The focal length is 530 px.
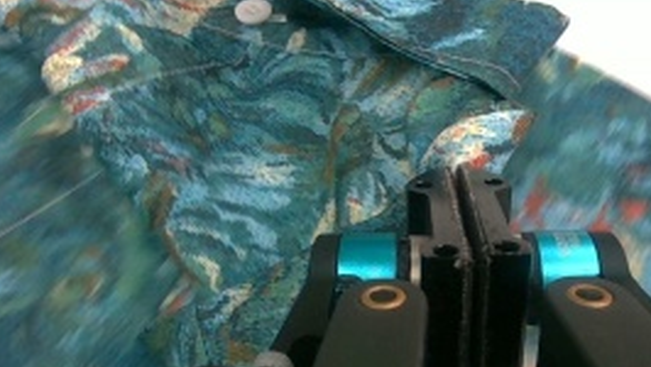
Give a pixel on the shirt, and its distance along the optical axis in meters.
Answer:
(287, 133), 0.163 meters

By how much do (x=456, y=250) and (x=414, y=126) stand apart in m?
0.068

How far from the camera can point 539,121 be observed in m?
0.160

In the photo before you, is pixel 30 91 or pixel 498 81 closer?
pixel 498 81

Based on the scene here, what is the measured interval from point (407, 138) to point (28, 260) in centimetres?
11.0

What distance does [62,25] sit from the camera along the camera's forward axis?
21.8 cm

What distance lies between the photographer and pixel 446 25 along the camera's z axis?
0.561ft

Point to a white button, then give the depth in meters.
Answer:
[250,8], 0.206 meters

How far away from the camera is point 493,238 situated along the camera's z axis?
0.276 ft

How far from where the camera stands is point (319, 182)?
0.475 ft

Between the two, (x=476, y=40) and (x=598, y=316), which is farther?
(x=476, y=40)

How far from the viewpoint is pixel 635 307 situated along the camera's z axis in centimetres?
6.4

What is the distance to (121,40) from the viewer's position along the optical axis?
8.01 inches

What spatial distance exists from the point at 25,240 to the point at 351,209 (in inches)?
3.76

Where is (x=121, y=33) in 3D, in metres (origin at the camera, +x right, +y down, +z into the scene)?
(-0.072, -0.054, 0.207)

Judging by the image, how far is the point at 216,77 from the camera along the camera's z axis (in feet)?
0.607

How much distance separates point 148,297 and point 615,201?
0.130 meters

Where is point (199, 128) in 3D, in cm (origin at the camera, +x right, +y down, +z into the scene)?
(-3.7, -1.6, 17.0)

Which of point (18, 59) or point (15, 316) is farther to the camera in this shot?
point (18, 59)
